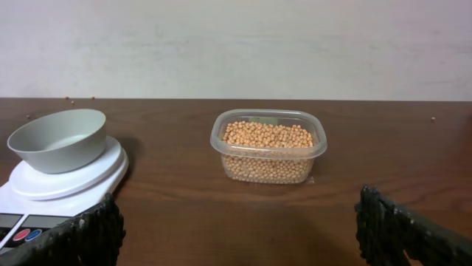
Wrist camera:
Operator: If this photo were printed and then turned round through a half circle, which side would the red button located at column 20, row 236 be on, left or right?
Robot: right
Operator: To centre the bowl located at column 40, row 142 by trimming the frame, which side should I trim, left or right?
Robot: right
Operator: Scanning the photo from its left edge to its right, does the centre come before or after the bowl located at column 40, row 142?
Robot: after
